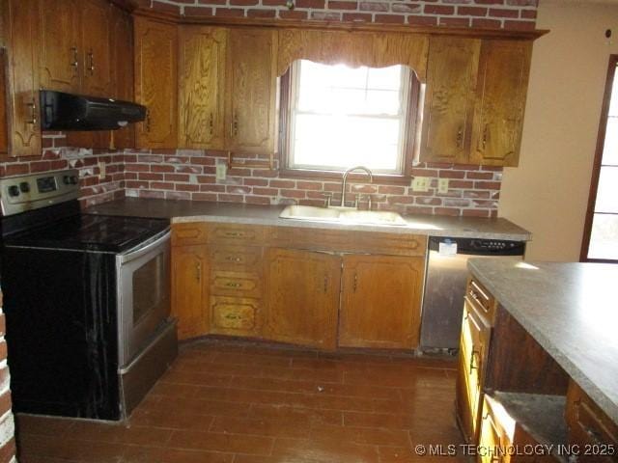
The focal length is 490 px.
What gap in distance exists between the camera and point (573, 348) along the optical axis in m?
1.35

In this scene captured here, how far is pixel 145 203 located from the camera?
11.6ft

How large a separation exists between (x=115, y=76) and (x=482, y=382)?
262 cm

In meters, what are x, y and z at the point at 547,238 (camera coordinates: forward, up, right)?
(3.82, -0.06, 1.86)

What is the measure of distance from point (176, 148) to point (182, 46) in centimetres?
68

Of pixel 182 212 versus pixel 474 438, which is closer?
pixel 474 438

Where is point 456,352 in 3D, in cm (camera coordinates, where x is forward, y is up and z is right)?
(327, -81, 98)

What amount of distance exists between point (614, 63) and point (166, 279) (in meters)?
3.51

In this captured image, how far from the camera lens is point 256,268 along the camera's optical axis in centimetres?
321

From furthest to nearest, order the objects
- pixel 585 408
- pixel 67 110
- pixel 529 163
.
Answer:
1. pixel 529 163
2. pixel 67 110
3. pixel 585 408

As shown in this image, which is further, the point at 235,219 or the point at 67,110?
the point at 235,219

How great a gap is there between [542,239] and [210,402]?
2.77 meters

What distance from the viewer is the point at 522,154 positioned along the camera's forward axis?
3.71m

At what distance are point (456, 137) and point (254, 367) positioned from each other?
2.02m

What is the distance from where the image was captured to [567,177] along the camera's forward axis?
3.73 meters

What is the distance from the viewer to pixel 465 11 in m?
3.36

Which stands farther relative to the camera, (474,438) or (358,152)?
(358,152)

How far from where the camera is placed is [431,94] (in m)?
3.27

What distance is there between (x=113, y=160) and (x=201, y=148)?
660 mm

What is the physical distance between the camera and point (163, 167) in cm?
370

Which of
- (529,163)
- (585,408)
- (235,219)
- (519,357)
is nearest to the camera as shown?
(585,408)

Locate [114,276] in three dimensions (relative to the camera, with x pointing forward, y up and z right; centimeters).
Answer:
(231, -21, -92)

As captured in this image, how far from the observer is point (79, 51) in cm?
255
